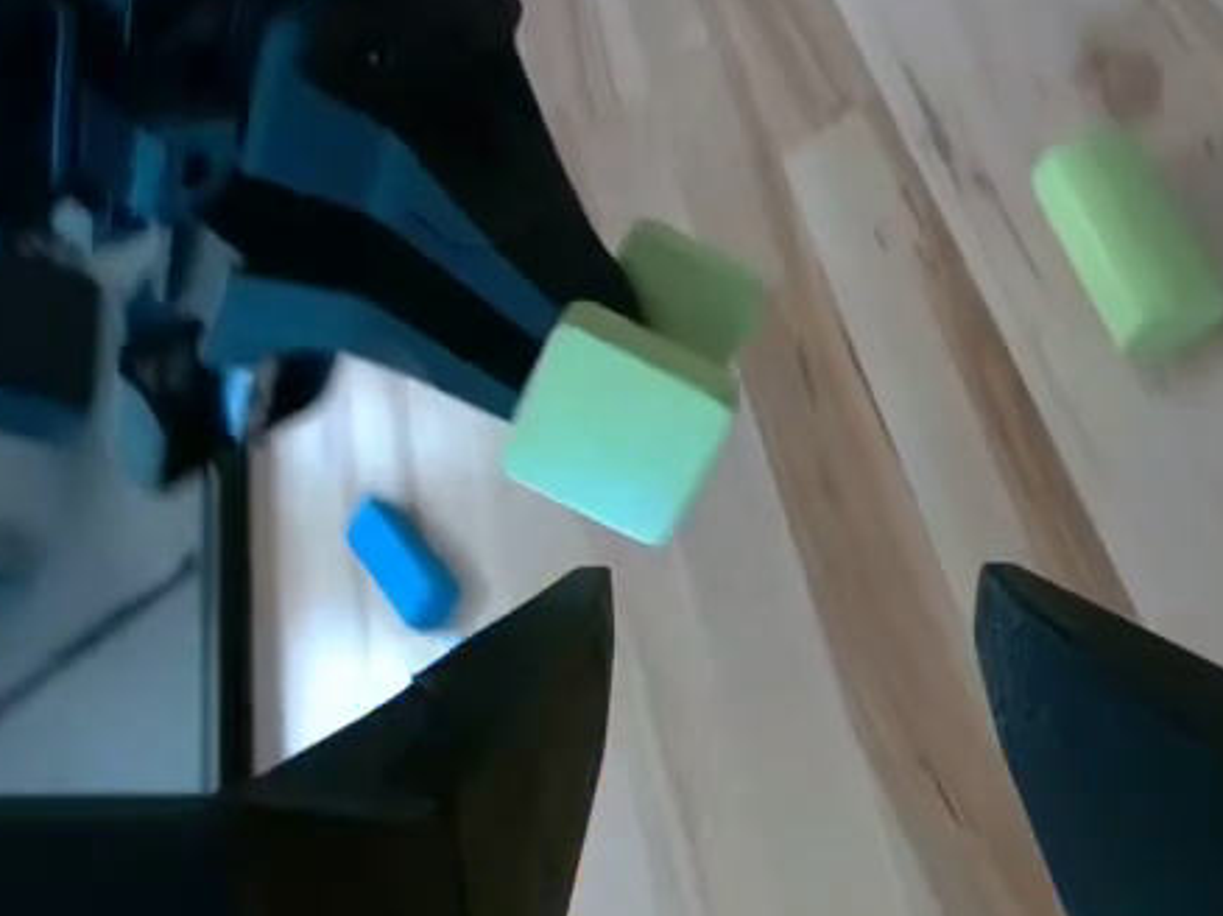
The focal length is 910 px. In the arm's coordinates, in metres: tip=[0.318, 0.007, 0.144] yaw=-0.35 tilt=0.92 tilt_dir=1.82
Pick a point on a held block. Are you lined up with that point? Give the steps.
Held block: pixel (621, 428)
Going straight down, the gripper lands at: (1137, 707)
Gap right in the image ≈ -0.032 m
Gap up in the image ≈ 0.033 m
Image right, in the arm's axes = (cos(yaw), sin(yaw)) = (cos(-0.35), sin(-0.35)) = (0.939, -0.343)
Image up, in the arm's axes = (-sin(yaw), cos(yaw)) = (0.343, 0.939)
Move = gap right · image right + gap up · image up = -0.032 · (0.939, -0.343) + 0.033 · (0.343, 0.939) = (-0.019, 0.042) m
New position = tip + move = (0.318, 0.007) + (-0.019, 0.042) = (0.299, 0.049) m
Distance to move = √((-0.019)² + 0.042²) = 0.046 m
Lined up (within 0.02 m)? 0.046 ≥ 0.02, so no
